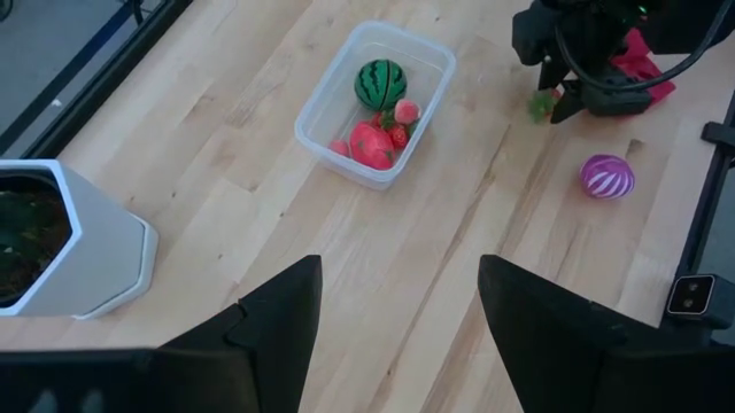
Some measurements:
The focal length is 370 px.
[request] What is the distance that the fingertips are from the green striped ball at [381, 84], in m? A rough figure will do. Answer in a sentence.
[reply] The distance from the fingertips to the green striped ball at [381, 84] is 0.35 metres.
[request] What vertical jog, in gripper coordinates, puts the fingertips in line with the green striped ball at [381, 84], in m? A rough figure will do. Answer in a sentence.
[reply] The TCP, moving up or down in the gripper frame to center on the green striped ball at [381, 84], needs to go 0.05 metres up.
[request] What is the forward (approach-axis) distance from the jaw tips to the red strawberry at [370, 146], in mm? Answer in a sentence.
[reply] The approach-axis offset between the TCP and the red strawberry at [370, 146] is 310 millimetres.
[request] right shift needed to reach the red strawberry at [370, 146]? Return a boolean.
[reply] False
